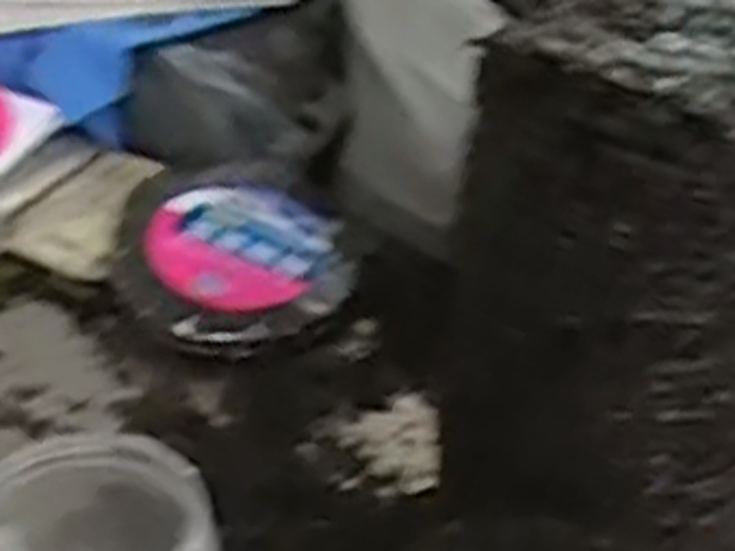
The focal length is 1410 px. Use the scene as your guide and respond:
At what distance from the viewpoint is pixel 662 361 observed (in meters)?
0.787

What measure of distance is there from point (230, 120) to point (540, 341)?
0.485 meters

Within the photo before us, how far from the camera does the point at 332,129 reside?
1.271 m

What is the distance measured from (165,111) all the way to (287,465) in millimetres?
376

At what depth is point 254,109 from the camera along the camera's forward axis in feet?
3.960

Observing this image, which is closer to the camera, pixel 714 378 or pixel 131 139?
pixel 714 378

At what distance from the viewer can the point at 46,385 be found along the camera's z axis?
104.9cm

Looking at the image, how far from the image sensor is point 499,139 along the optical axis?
2.517 feet

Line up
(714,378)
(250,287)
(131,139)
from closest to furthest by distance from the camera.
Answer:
(714,378)
(250,287)
(131,139)

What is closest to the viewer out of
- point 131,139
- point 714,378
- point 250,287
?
point 714,378

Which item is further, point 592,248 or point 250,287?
point 250,287

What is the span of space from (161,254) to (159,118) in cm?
16.4

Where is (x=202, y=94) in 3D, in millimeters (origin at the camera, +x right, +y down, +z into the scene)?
(-141, -154, 1197)

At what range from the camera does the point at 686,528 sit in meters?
0.867

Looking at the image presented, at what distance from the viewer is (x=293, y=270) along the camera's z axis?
43.70 inches

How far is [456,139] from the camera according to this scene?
1.022m

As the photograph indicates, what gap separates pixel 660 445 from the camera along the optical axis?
2.717 feet

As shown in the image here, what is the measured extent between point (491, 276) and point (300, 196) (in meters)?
0.412

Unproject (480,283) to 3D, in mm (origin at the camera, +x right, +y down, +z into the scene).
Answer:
(63, 4, 803)

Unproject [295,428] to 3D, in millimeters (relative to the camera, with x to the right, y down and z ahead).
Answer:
(-52, 112, 1030)

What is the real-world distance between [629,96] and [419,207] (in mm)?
404

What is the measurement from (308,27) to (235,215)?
300 mm

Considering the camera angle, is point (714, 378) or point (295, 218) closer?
point (714, 378)
